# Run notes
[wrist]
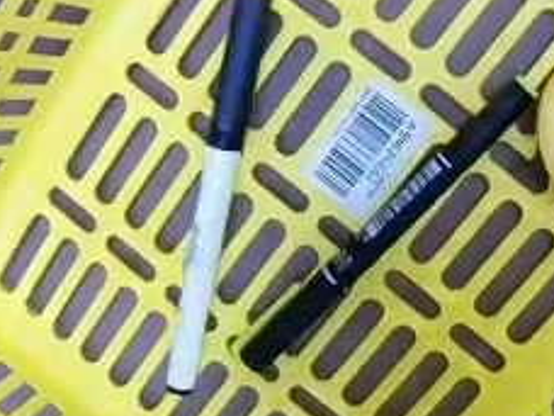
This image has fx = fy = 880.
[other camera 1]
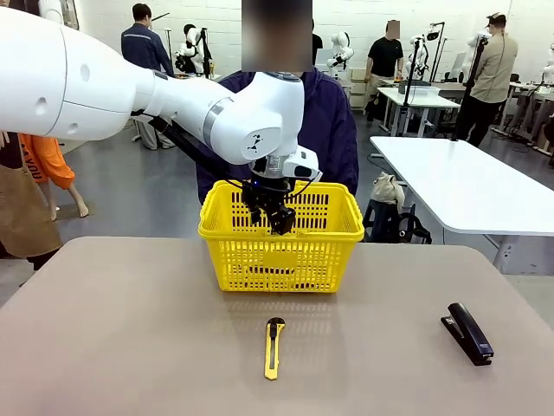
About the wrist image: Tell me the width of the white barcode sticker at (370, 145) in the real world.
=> Approximately 2.6 cm.
